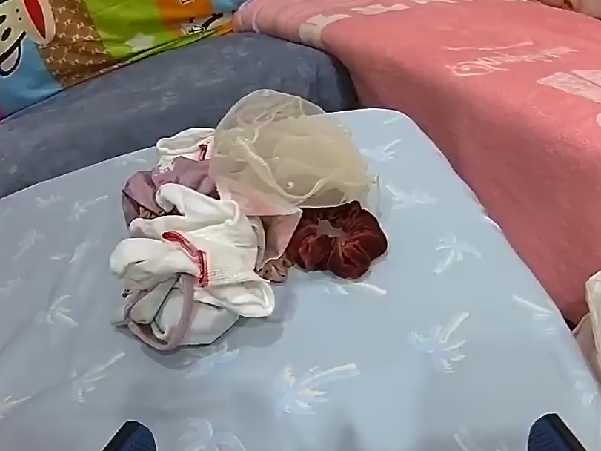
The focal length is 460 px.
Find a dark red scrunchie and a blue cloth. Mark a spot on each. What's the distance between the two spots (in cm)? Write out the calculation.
Dark red scrunchie: pixel (347, 251), depth ~ 34.3 cm
Blue cloth: pixel (137, 104), depth ~ 69.6 cm
Gap in the image plane ~ 47.0 cm
Depth gap = 69.6 - 34.3 = 35.3 cm
Total distance = sqrt(gap in the image plane**2 + depth gap**2) = sqrt(47.0**2 + 35.3**2) = 58.8 cm
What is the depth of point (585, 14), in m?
0.904
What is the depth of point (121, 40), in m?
0.829
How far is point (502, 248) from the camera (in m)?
0.367
